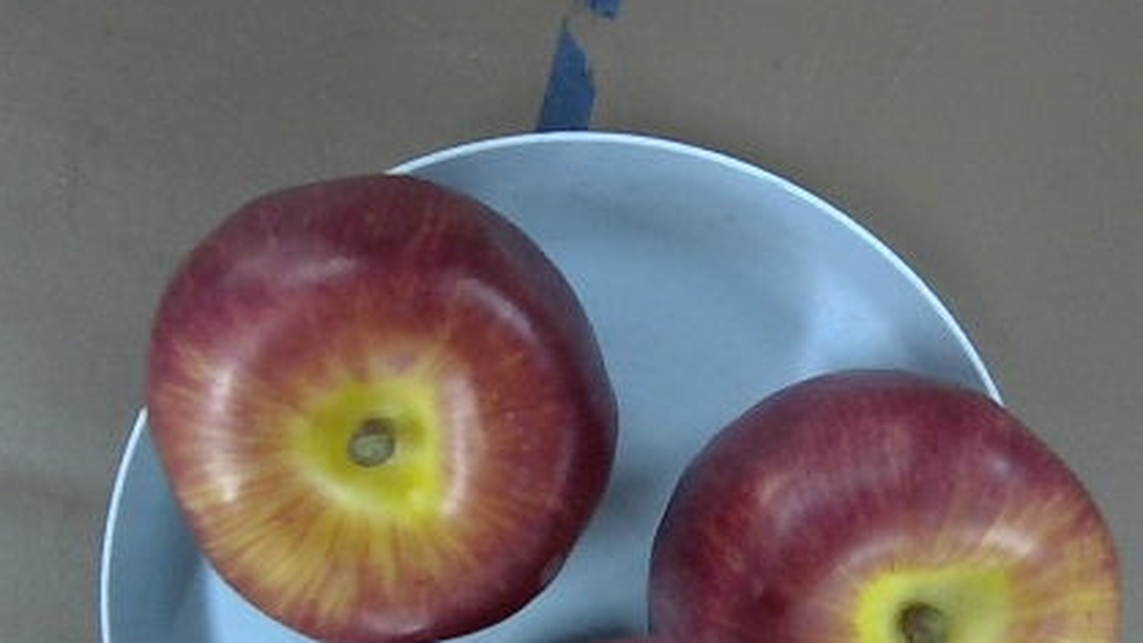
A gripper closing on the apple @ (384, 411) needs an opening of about 70 mm.
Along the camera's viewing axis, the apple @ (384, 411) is 194 mm out.
